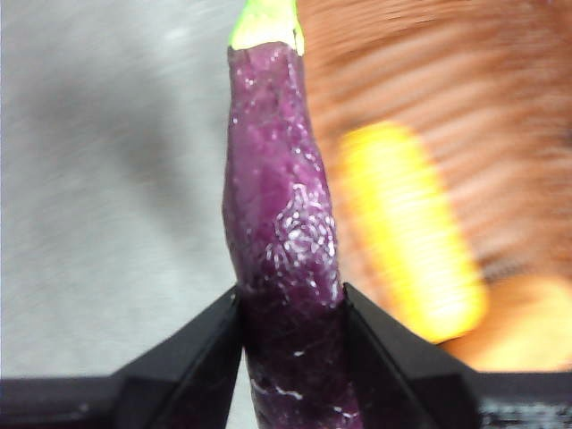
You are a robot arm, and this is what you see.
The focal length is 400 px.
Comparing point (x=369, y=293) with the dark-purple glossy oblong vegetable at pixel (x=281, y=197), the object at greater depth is point (x=369, y=293).
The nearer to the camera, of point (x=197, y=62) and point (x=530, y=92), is point (x=530, y=92).
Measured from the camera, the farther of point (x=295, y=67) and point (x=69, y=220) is point (x=69, y=220).
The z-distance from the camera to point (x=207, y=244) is 35.6 centimeters.
